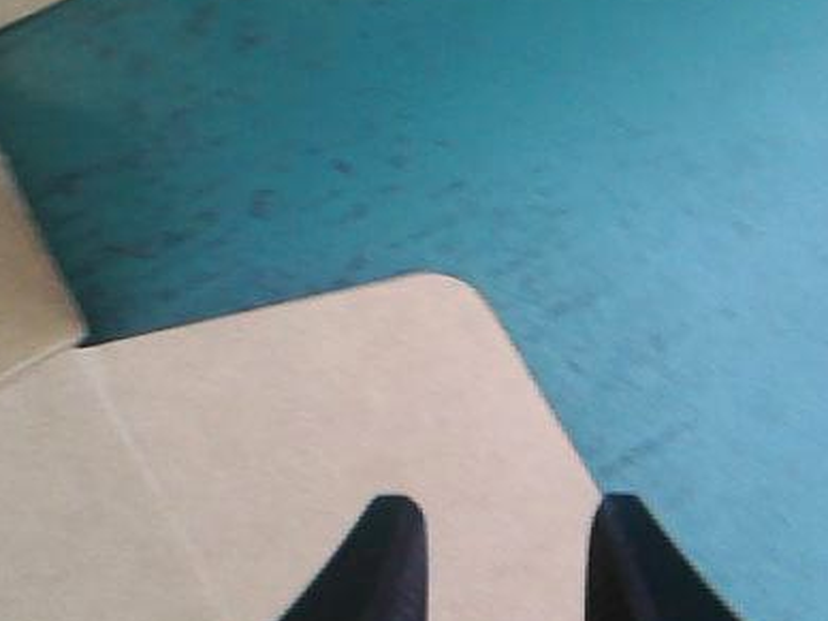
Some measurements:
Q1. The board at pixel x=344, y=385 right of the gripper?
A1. no

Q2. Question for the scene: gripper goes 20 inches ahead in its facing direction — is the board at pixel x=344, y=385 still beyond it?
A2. no

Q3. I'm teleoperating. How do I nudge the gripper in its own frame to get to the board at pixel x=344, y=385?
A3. left by 1.7 inches, down by 2.2 inches and forward by 6.6 inches

